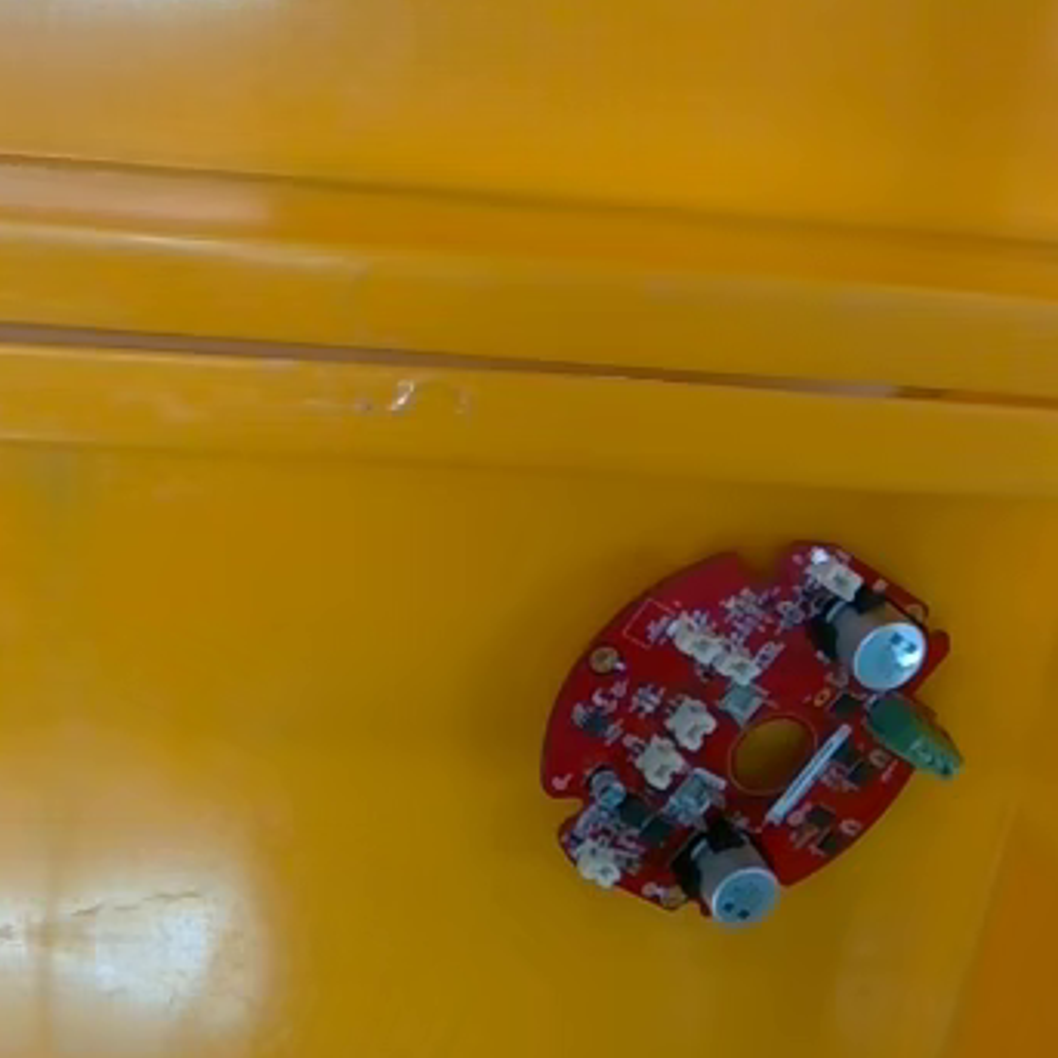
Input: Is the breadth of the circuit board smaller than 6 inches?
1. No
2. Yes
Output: 2. Yes
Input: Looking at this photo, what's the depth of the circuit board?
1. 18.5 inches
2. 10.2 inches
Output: 2. 10.2 inches
